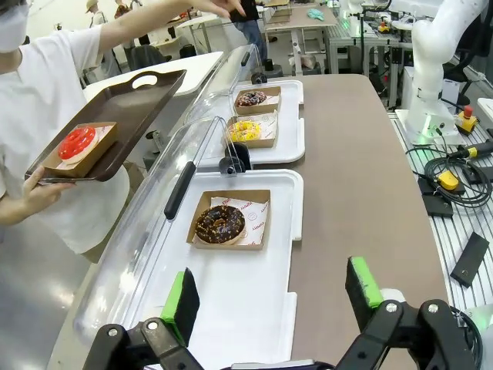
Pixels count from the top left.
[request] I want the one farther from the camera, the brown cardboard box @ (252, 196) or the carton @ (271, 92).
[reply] carton
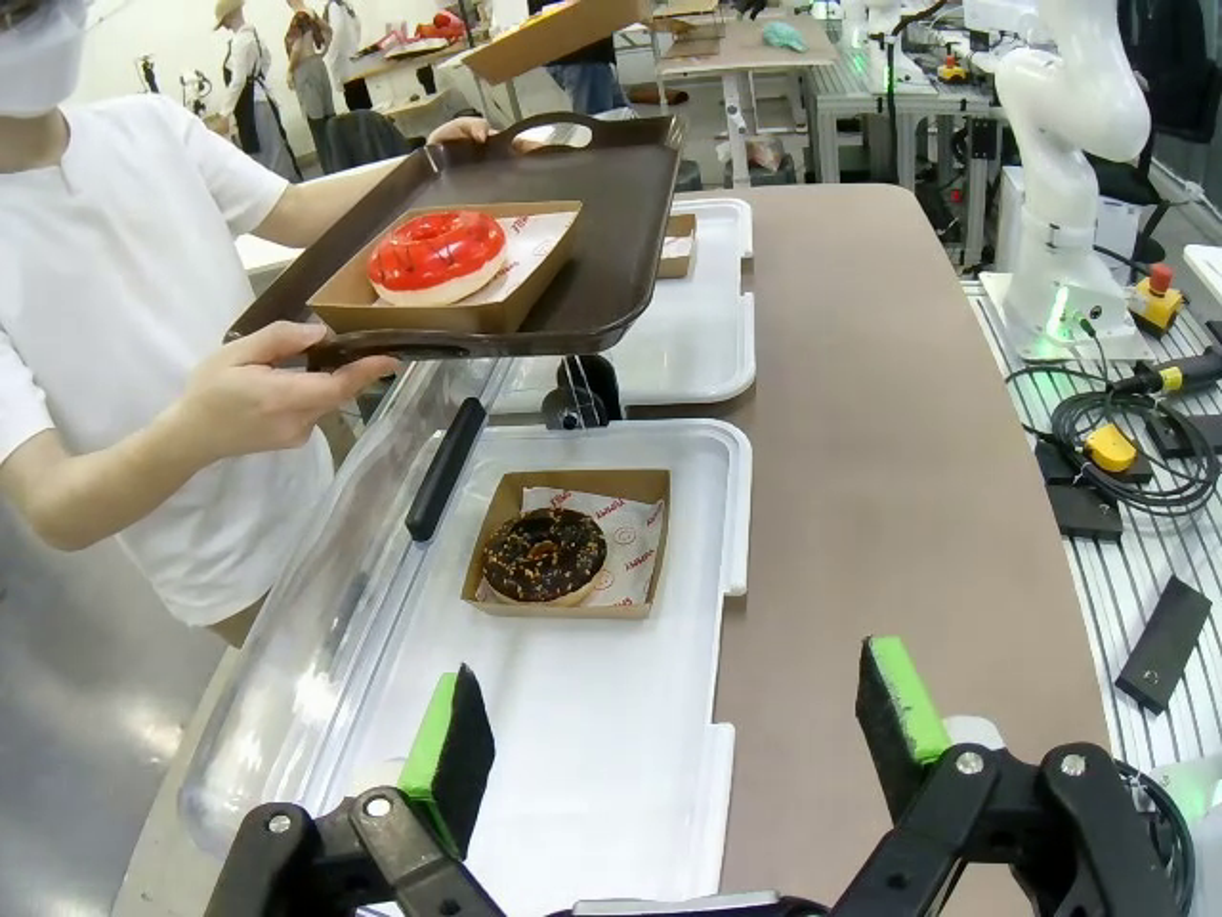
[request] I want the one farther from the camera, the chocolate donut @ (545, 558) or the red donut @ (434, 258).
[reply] chocolate donut
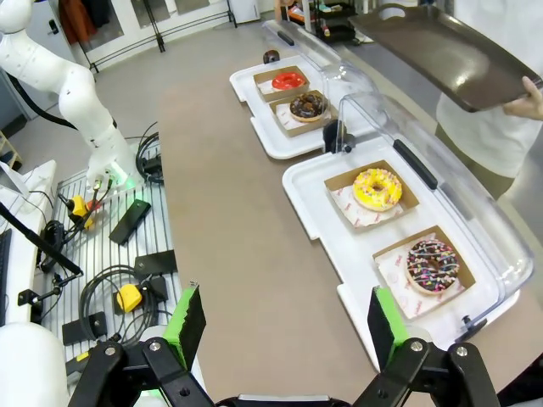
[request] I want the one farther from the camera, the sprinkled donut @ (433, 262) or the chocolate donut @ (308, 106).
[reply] chocolate donut
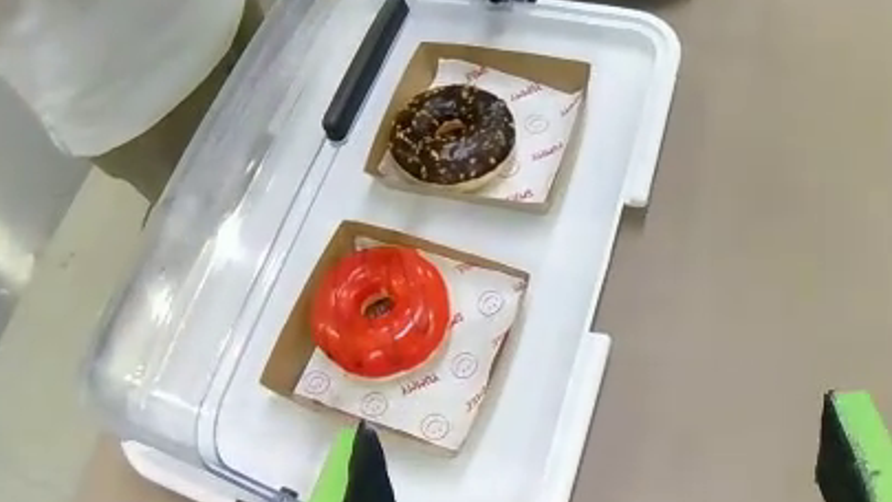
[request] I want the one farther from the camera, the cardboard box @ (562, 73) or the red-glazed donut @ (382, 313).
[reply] cardboard box
